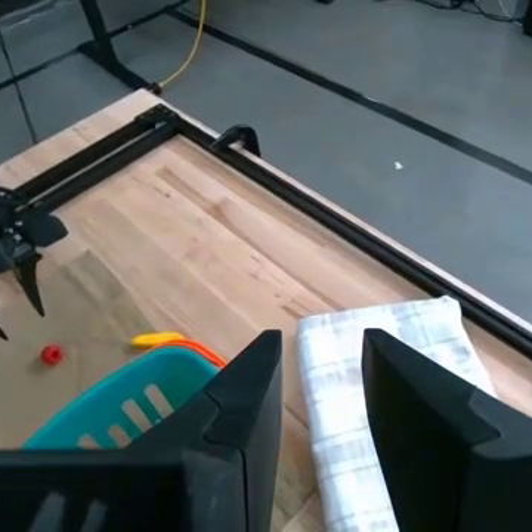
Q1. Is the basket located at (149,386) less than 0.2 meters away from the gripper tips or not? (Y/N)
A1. N

